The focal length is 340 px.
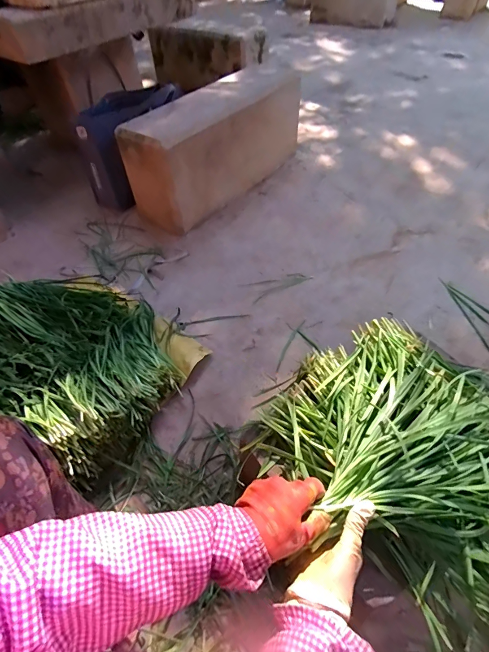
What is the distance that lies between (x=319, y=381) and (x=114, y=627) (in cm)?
39.3

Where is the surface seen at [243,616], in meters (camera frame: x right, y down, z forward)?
(-0.001, 0.482, 0.566)

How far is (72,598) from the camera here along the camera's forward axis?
0.931 ft

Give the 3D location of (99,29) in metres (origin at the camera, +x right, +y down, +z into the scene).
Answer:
(-0.483, -0.988, 1.136)

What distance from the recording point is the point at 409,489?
0.44 m

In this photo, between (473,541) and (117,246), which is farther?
(117,246)

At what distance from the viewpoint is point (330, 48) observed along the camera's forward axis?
2.26 m

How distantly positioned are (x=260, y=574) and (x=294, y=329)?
669mm

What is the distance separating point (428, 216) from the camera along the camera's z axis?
1221 millimetres

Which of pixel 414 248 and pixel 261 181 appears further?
pixel 261 181

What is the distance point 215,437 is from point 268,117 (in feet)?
3.69

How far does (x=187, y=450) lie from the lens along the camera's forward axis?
750 millimetres

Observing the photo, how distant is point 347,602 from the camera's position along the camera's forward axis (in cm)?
35.2

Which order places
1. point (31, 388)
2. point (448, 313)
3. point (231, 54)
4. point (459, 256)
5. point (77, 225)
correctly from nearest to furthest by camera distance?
1. point (31, 388)
2. point (448, 313)
3. point (459, 256)
4. point (77, 225)
5. point (231, 54)

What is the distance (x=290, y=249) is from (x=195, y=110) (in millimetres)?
544

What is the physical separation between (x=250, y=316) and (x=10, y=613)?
0.80 metres

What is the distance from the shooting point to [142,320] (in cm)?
94.6

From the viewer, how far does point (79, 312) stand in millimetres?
826

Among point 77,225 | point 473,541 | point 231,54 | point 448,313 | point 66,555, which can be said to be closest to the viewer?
point 66,555

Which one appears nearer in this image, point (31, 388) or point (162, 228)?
point (31, 388)

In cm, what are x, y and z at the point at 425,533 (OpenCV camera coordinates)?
(23.6, 27.2, 44.6)

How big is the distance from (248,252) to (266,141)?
1.601 feet

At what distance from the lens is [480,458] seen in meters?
0.47
